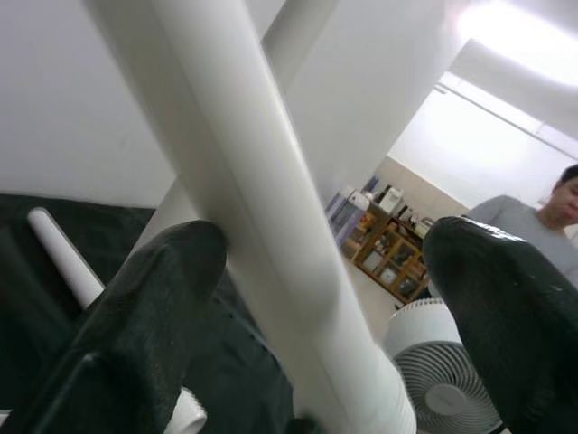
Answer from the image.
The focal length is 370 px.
Relative to the camera, the held leg @ (271, 227) sits at a depth of 9 centimeters.
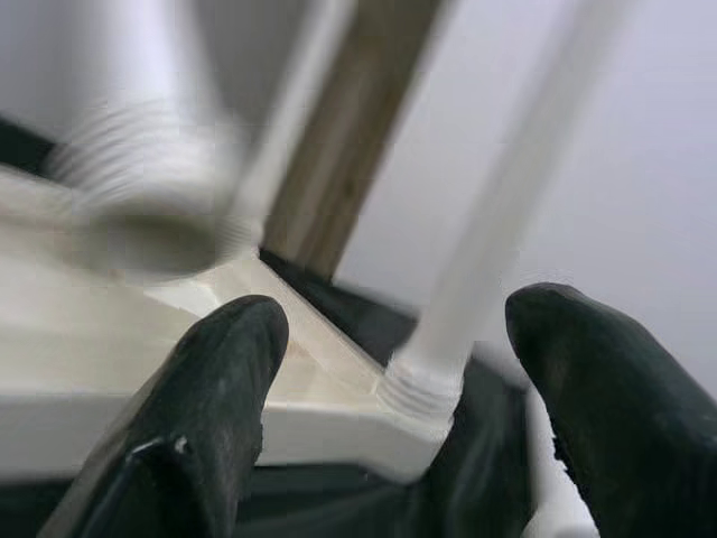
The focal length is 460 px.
Relative to the camera, point (236, 328) sits at a depth of 8 centimeters.
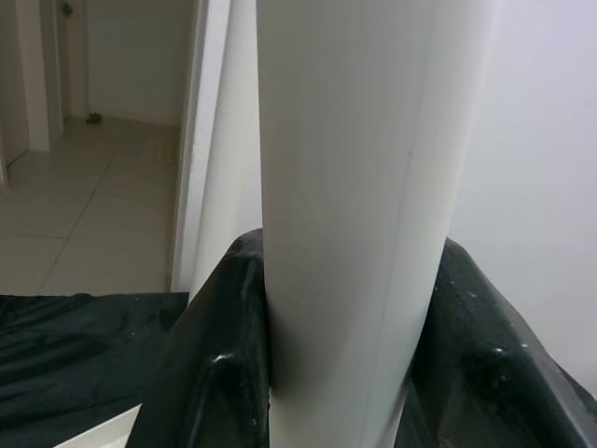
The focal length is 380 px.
Relative to the camera, point (308, 320) sits at a depth of 6 centimeters.
